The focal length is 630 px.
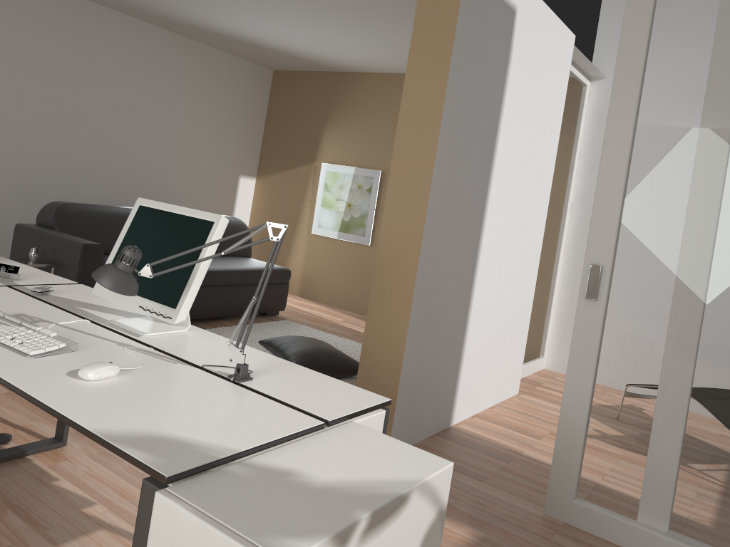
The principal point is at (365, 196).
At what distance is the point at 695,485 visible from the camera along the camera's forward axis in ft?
8.15

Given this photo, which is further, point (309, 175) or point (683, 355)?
point (309, 175)

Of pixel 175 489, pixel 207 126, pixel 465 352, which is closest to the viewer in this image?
pixel 175 489

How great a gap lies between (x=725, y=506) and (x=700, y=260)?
0.95m

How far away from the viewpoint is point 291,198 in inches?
292

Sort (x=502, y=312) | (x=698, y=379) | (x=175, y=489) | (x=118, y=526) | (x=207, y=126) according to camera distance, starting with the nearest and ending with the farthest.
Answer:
1. (x=175, y=489)
2. (x=118, y=526)
3. (x=698, y=379)
4. (x=502, y=312)
5. (x=207, y=126)

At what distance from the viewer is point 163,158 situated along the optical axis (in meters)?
6.60

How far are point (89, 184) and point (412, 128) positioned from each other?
3961 mm

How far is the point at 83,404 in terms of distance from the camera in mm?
1434

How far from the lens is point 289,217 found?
24.3 ft

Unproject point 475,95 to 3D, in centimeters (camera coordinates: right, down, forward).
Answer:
(60, -54, 340)

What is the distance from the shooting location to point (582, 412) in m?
2.73

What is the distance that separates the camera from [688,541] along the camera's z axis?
248 cm

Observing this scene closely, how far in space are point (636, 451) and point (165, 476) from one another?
2.16 m

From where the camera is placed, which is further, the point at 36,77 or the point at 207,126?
the point at 207,126

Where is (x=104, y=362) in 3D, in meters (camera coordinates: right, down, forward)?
(-0.68, 0.44, 1.63)

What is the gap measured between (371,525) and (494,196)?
278 centimetres

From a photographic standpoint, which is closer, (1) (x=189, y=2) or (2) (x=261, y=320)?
(1) (x=189, y=2)

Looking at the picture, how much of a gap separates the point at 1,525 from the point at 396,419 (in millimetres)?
1732

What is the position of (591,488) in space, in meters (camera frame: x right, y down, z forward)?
(0.97, 1.26, 2.70)

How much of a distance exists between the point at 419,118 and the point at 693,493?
201cm

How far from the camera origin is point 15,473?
7.89 ft

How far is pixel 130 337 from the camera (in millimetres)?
2037
